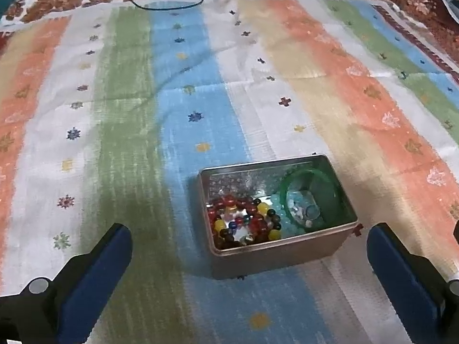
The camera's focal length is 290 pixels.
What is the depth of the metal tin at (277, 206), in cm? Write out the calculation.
Real span ~ 11.0 cm
Edge pixels: (270, 160), (286, 265)
Span in the image = sqrt((286 - 270)**2 + (265 - 160)**2) = 106 px
Depth = focal length * real span / span in the image = 290 * 11.0 / 106 = 30.1 cm
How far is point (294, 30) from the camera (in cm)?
64.8
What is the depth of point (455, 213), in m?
0.347
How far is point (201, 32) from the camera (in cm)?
59.0
